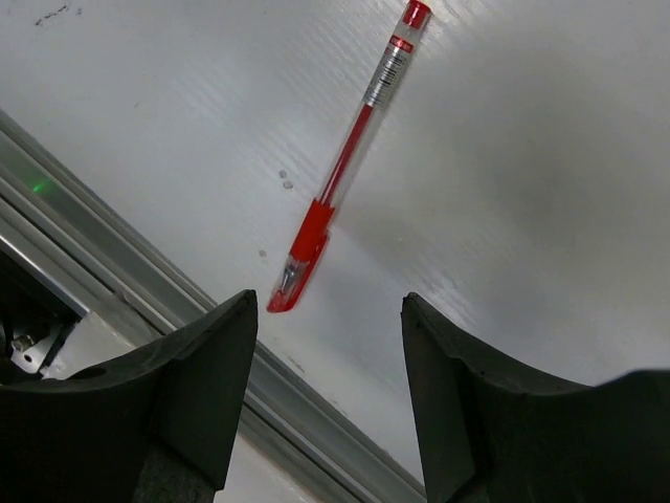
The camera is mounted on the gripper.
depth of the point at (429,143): 162 millimeters.
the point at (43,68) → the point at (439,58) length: 183 millimeters.
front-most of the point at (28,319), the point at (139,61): The point at (139,61).
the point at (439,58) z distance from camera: 149 millimeters.
